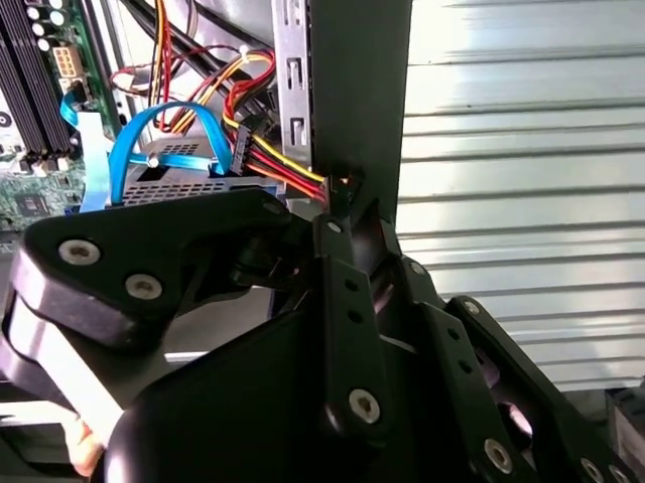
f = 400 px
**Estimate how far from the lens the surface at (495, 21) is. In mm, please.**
293 mm

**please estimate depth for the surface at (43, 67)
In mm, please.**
275 mm

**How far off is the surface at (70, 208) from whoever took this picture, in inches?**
13.2 in

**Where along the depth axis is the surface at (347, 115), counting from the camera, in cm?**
15.5 cm

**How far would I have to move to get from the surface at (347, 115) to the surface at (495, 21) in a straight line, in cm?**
21.5 cm

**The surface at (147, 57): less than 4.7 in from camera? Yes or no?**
no

